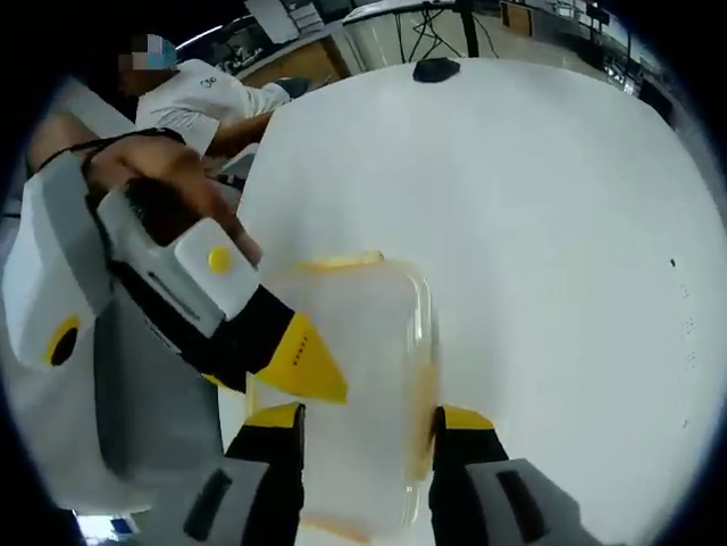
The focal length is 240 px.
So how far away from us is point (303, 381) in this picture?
approx. 87 mm

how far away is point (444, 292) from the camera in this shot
approx. 189 mm

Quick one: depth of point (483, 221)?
approx. 194 mm

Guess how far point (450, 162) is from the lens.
approx. 223 mm

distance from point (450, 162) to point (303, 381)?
approx. 250 mm

